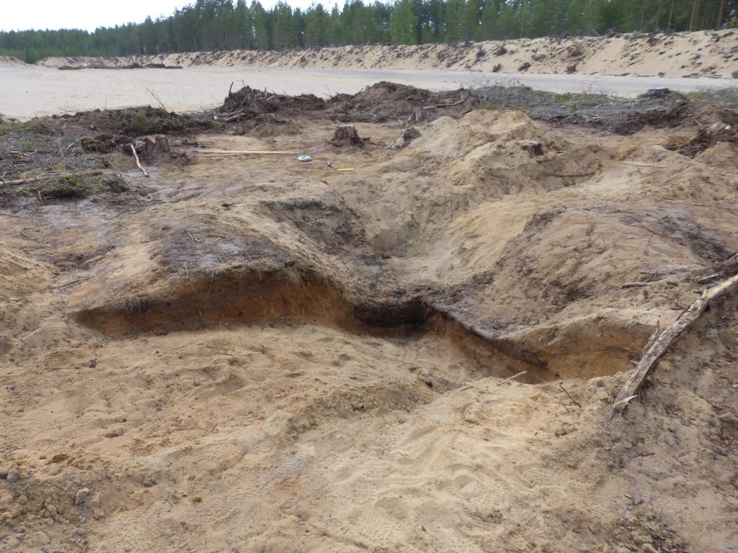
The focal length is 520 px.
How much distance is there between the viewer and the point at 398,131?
11.9m

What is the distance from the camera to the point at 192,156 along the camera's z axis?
9117 millimetres

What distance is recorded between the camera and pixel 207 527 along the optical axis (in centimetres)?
245

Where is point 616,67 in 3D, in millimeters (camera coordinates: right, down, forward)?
(11140, -9422, 23234)

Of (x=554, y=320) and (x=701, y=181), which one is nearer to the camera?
(x=554, y=320)

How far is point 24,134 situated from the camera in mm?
10312

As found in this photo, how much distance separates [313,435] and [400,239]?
12.6ft

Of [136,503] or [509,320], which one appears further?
[509,320]

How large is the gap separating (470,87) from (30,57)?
57.6 meters

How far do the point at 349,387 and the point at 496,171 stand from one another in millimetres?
4477

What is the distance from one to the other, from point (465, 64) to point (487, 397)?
32051 mm

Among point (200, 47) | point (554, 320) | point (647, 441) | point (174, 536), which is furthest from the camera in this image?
point (200, 47)

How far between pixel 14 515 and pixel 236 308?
237cm

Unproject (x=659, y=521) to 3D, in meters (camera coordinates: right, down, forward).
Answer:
(1.40, 1.18, 2.49)

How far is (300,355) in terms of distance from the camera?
4141 millimetres

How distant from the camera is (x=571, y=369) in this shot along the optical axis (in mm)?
4121

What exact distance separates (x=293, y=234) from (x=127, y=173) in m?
3.91

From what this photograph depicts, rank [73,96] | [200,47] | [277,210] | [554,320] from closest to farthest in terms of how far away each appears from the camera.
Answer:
1. [554,320]
2. [277,210]
3. [73,96]
4. [200,47]

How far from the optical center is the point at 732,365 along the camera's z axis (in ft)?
10.5

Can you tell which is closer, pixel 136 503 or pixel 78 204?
pixel 136 503

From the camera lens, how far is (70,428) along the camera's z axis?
10.0 ft

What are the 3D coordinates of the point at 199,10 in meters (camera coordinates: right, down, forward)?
(-20.75, -32.56, 63.12)

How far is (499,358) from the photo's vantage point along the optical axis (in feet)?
15.3
